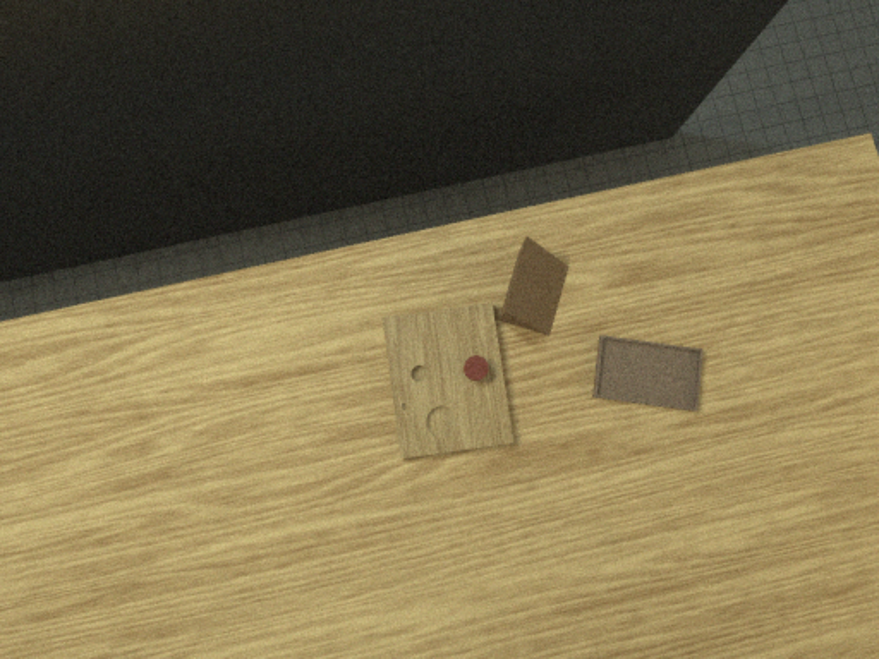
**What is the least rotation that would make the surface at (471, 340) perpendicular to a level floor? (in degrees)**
Roughly 90 degrees.

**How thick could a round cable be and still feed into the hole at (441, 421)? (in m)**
Roughly 0.044 metres.

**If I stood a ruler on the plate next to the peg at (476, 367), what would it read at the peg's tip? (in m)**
Roughly 0.020 metres.

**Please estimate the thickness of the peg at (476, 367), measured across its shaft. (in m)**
Roughly 0.034 metres.

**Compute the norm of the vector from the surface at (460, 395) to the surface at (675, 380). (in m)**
Roughly 0.308 metres.

